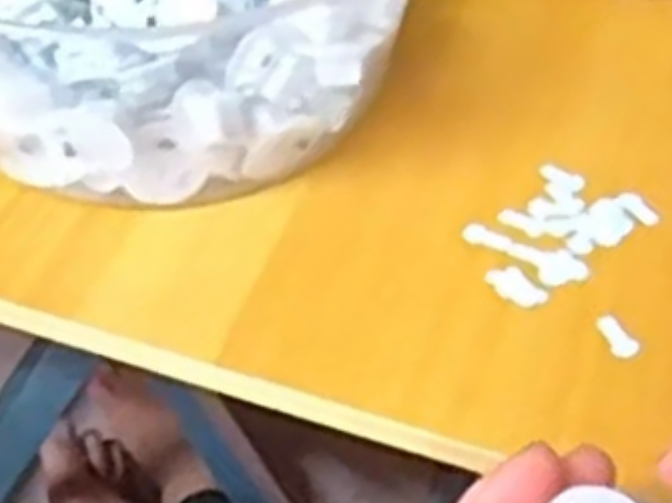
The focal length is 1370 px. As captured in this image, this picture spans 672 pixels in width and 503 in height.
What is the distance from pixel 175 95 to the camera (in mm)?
477

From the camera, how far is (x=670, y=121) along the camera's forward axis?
52.6 cm

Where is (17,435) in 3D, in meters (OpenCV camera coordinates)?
(-0.228, 0.132, 0.972)

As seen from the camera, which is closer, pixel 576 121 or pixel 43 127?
pixel 43 127

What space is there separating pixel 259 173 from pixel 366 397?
0.097m

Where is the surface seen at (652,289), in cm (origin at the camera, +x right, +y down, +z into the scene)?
(10.7, 1.3, 47.1)

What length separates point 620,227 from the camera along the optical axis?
19.24 inches

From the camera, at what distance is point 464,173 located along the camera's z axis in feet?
1.671

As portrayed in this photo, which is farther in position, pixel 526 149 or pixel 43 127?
pixel 526 149

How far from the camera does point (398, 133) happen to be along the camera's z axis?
0.516 m

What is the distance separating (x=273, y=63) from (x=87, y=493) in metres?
0.558

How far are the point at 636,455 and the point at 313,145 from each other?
157 millimetres

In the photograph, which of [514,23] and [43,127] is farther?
[514,23]

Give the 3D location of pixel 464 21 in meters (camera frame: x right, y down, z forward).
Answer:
(0.052, -0.094, 0.557)

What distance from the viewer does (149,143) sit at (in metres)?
0.475

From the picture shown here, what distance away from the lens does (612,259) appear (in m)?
0.479

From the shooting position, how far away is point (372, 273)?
18.71 inches

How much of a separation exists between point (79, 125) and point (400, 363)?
5.32 inches

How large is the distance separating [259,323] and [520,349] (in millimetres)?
86

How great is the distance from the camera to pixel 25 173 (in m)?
0.493

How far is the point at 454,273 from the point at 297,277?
0.178 ft
